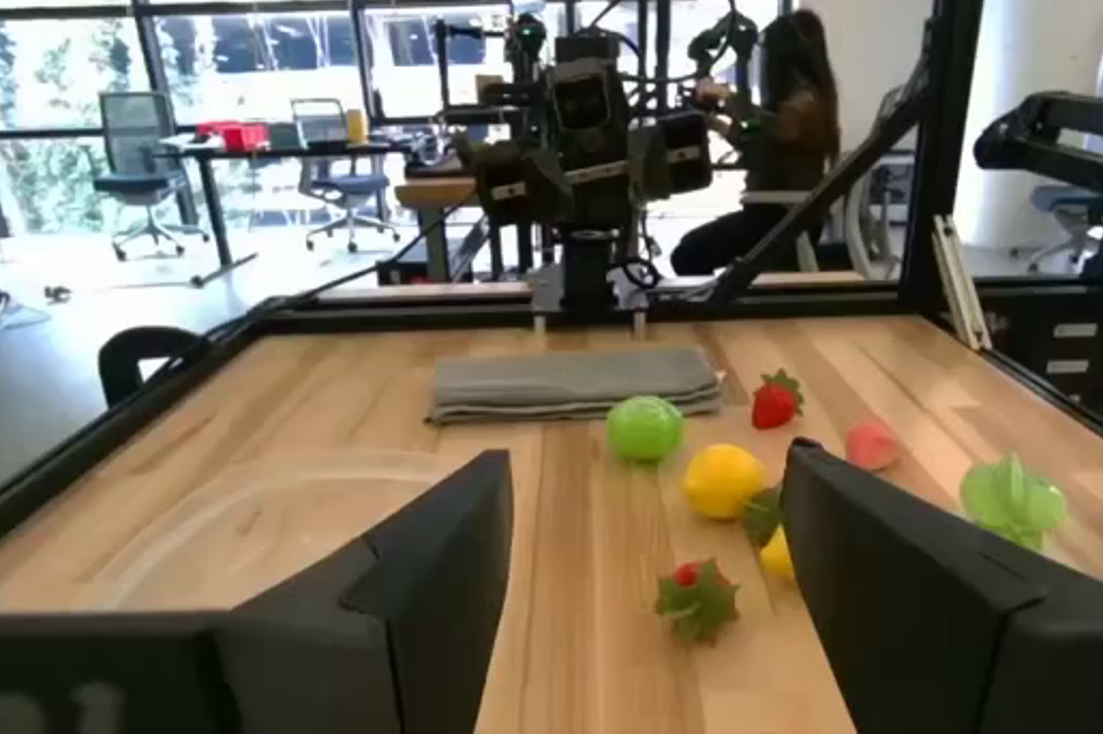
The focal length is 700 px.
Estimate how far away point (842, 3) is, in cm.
338.8
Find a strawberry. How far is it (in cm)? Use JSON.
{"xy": [778, 399], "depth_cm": 51.4}
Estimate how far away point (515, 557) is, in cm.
38.7
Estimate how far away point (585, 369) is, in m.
0.608
